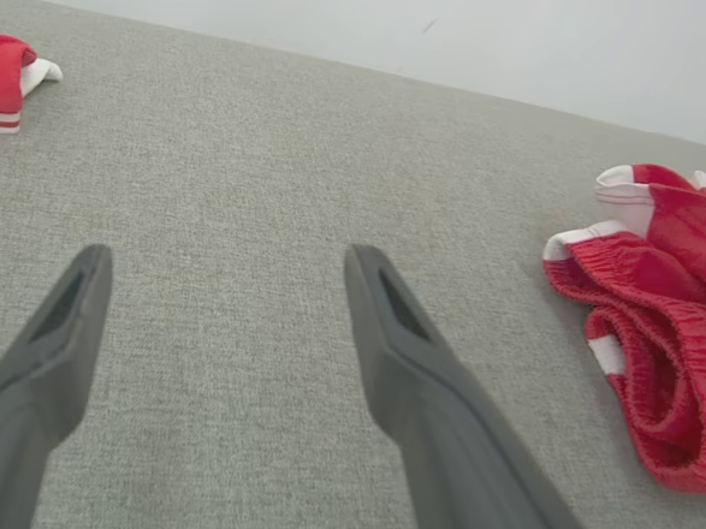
**Compare the depth of the surface at (x=437, y=185) and the surface at (x=183, y=422); which is closer to the camera?**
surface at (x=183, y=422)

**Which is further off, the surface at (x=478, y=124) or the surface at (x=660, y=122)?**
surface at (x=660, y=122)

**How far off is the surface at (x=137, y=360) from whoever took this picture? Answer in centimetres. A rough figure will do. Number only.**
19

**What is the Euclidean distance between the surface at (x=0, y=243) and the surface at (x=137, y=360)? Answer in centimetres. A rough figure will do. Number only.**
7

**Please determine how far apart the surface at (x=660, y=122) and the surface at (x=206, y=427) are. Answer in centimetres. A rough figure will do. Number only.**
80

**What distance is the surface at (x=206, y=427) from the camera at? Answer in centimetres. A rough figure will do. Number only.**
19

